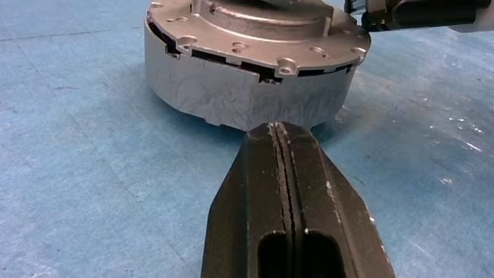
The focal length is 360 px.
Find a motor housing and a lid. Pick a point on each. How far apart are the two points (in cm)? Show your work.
Motor housing: at (242, 84), depth ≈ 11.7 cm
Lid: at (256, 21), depth ≈ 12.6 cm
Difference in the image plane ≈ 2.3 cm
Depth difference = 12.6 - 11.7 = 0.9 cm
Straight-line distance = √(difference in the image plane² + depth difference²) = √(2.3² + 0.9²) = 2.5 cm
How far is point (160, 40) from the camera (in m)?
0.128
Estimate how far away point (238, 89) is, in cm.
11.8
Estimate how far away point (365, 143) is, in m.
0.144
